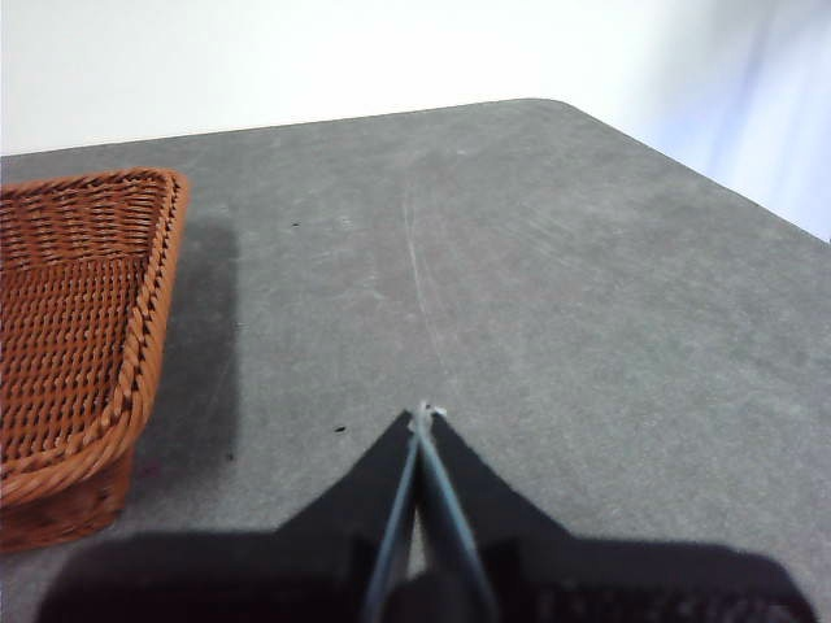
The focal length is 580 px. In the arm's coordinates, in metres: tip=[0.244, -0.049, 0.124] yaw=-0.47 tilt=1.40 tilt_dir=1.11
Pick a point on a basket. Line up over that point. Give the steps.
Basket: pixel (79, 312)
Spot straight below the gripper: below the image
Error right in the image ≈ -0.214 m
Error up in the image ≈ 0.207 m
Image right, in the arm's axes = (cos(yaw), sin(yaw)) = (cos(-0.47), sin(-0.47)) = (0.892, -0.453)
Image up, in the arm's axes = (-sin(yaw), cos(yaw)) = (0.453, 0.892)
Move = error right × image right + error up × image up = -0.214 × (0.892, -0.453) + 0.207 × (0.453, 0.892) = (-0.097, 0.282) m
Target = tip + move = (0.244, -0.049) + (-0.097, 0.282) = (0.147, 0.233) m
Distance to move = √((-0.097)² + 0.282²) = 0.298 m
Lined up already (within 0.02 m)? 0.298 ≥ 0.02, so no
